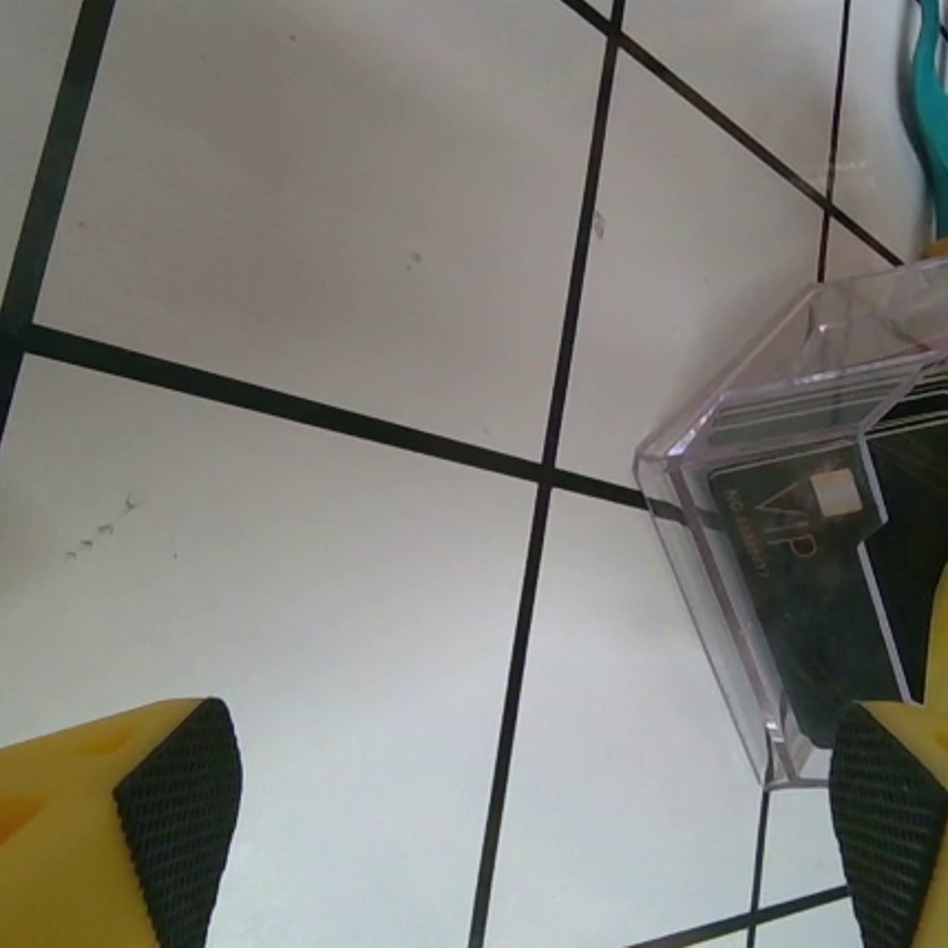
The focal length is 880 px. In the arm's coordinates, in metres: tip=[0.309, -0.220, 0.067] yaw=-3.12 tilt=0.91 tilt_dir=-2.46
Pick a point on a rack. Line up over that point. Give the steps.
Rack: at (792, 549)
Spot straight below the gripper: (264, 655)
Error right in the picture ≈ 0.116 m
Error up in the picture ≈ 0.010 m
Picture right, in the arm's axes = (cos(yaw), sin(yaw)) = (cos(-3.12), sin(-3.12)) = (-1.000, -0.022)
Picture up, in the arm's axes = (-sin(yaw), cos(yaw)) = (0.022, -1.000)
Move = error right * picture right + error up * picture up = 0.116 * (-1.000, -0.022) + 0.010 * (0.022, -1.000) = (-0.116, -0.013) m
Goal = tip + move = (0.309, -0.220) + (-0.116, -0.013) = (0.193, -0.233) m
Distance to move = sqrt((-0.116)^2 + (-0.013)^2) = 0.117 m
Already lined up (within 0.02 m)? 0.117 >= 0.02, so no
